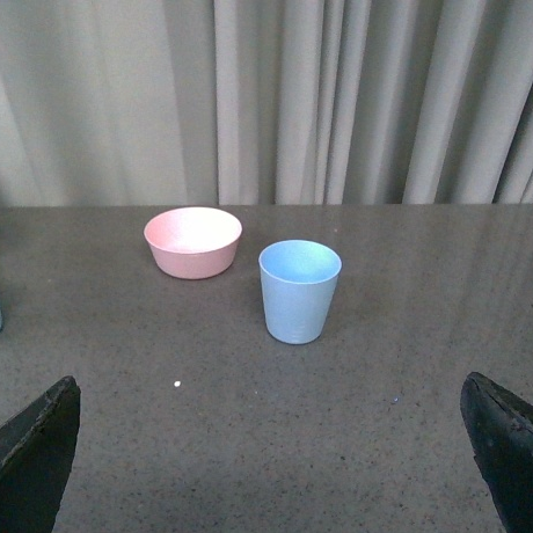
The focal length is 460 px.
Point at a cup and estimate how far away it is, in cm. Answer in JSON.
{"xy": [301, 269], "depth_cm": 47.5}
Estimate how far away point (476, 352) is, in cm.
45.0
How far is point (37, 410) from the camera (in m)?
0.084
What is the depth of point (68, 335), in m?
0.476
